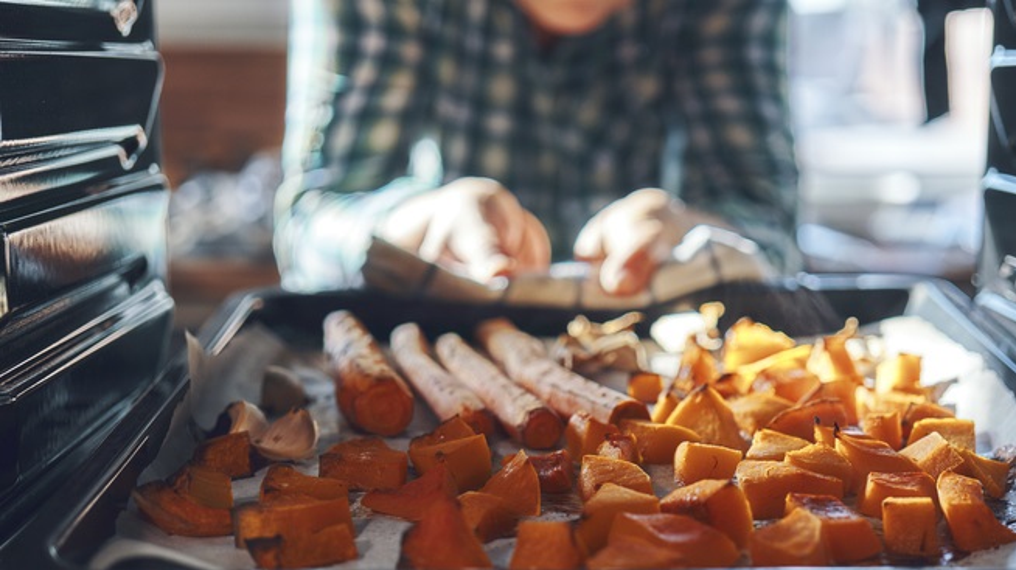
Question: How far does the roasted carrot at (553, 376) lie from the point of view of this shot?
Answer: About 32.8 inches.

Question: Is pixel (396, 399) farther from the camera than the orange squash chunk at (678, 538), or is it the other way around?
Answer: Pixel (396, 399).

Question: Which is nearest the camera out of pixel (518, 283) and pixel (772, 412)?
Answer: Pixel (772, 412).

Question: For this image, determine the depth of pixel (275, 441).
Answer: About 30.6 inches.

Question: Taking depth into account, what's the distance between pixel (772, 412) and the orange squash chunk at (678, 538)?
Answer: About 6.1 inches.

